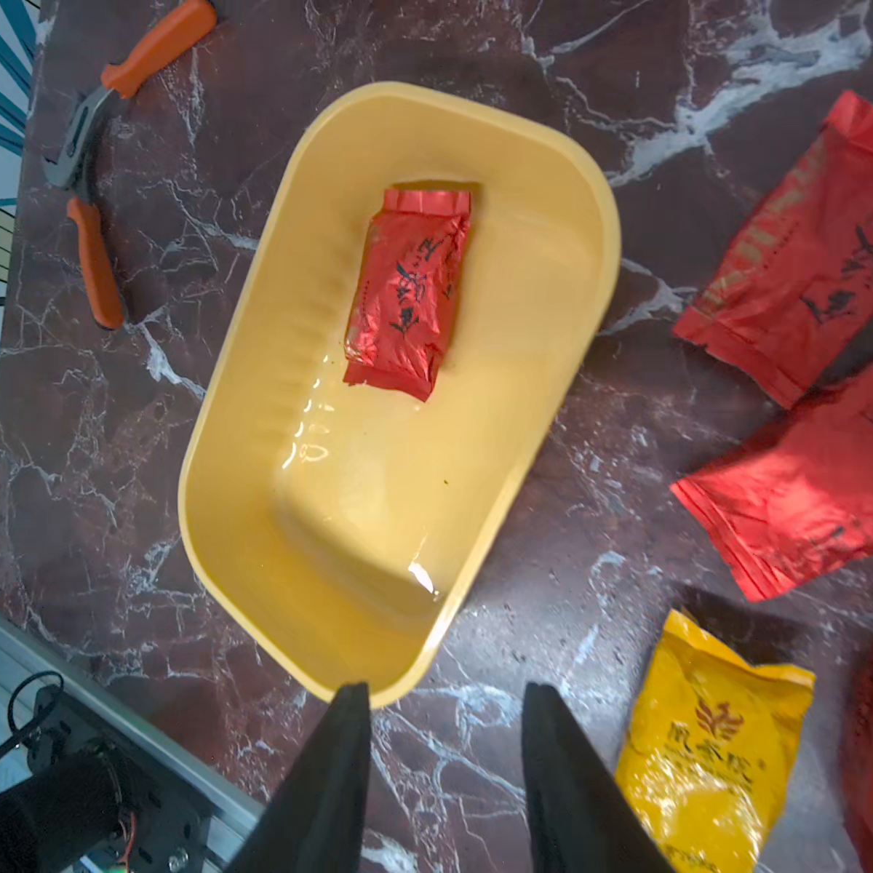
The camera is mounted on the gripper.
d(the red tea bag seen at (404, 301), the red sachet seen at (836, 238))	17 cm.
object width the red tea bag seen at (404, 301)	5 cm.
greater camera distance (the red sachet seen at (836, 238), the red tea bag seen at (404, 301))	The red tea bag.
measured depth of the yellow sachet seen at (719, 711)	19 cm.
